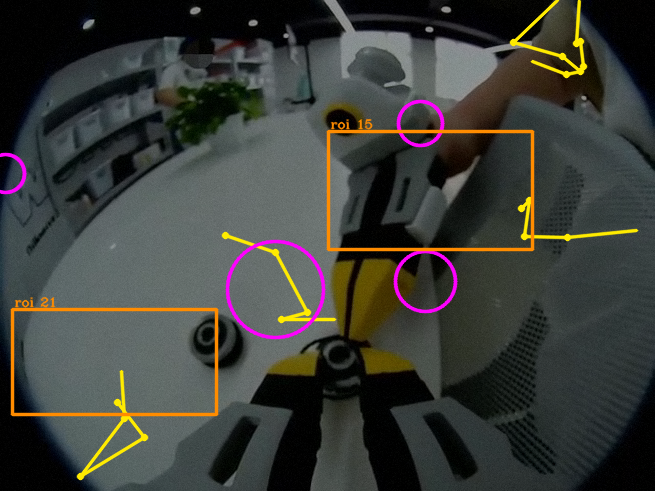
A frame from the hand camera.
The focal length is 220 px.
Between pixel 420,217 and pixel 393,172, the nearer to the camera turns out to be pixel 420,217.
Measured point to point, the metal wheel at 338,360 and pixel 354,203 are 11 centimetres apart.
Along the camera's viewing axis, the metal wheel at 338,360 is 12 centimetres out.
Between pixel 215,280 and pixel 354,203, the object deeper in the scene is pixel 215,280.
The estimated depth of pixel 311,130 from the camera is 71 centimetres.
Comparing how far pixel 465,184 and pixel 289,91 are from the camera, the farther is pixel 289,91.
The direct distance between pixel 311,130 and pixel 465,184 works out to 68 centimetres.
